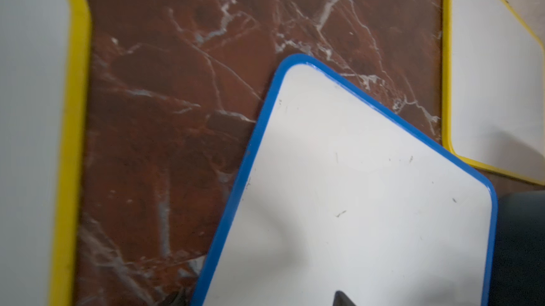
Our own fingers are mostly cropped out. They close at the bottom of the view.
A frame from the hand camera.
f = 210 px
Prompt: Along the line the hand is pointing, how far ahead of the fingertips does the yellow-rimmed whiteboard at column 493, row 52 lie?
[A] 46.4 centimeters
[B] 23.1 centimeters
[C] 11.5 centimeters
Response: [B]

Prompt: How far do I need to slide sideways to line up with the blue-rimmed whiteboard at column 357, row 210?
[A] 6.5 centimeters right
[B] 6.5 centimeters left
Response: [A]

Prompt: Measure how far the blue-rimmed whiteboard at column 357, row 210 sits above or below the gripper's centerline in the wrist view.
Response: 1.2 centimeters up

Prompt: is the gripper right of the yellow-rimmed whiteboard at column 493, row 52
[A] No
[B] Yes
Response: [A]

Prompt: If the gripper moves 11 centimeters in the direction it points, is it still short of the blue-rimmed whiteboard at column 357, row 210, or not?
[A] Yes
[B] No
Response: [B]

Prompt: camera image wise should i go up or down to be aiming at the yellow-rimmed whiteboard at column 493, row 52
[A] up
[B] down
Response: [A]

